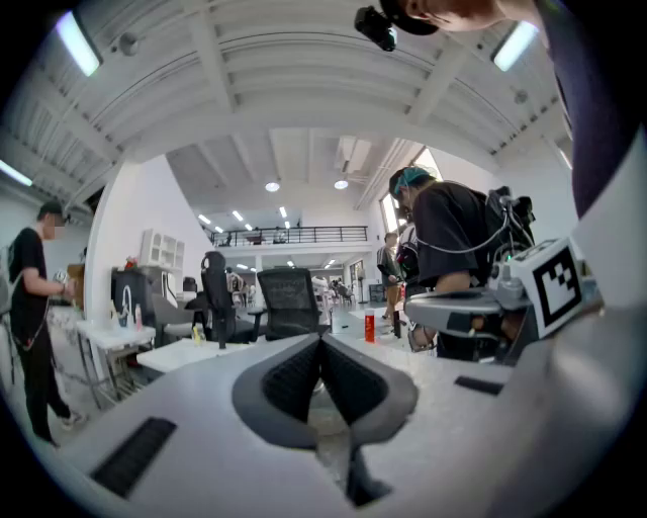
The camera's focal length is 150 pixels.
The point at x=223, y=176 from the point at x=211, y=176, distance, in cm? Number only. 50.0
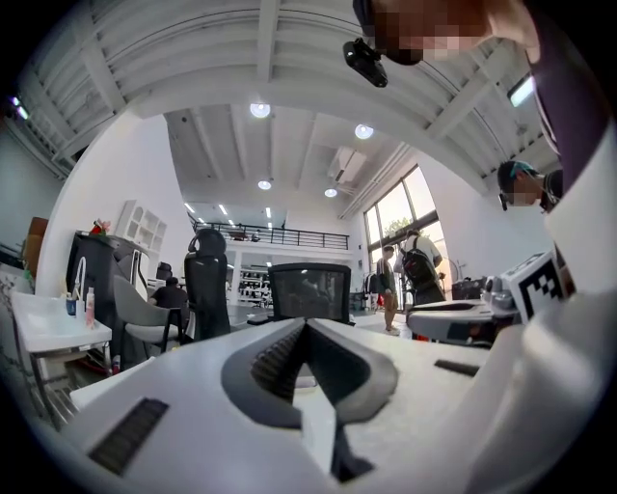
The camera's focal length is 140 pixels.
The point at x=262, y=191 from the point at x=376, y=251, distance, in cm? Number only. 549.8
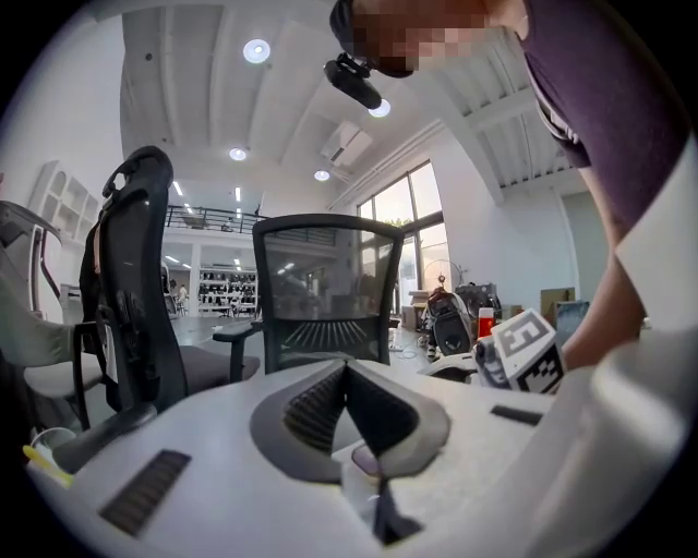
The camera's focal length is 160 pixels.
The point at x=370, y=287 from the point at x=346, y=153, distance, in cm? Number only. 518.6
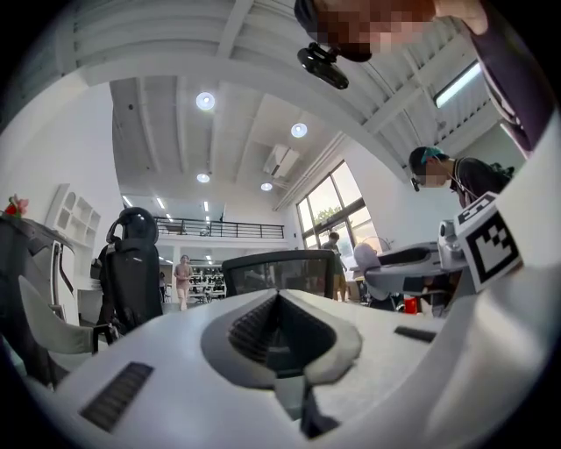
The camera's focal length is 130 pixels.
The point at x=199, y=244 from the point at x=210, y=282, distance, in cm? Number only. 162.2
